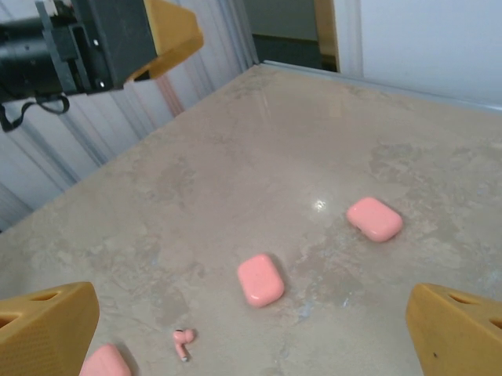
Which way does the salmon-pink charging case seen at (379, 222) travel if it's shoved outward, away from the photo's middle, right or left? Right
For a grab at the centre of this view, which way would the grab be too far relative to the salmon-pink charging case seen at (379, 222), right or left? Left
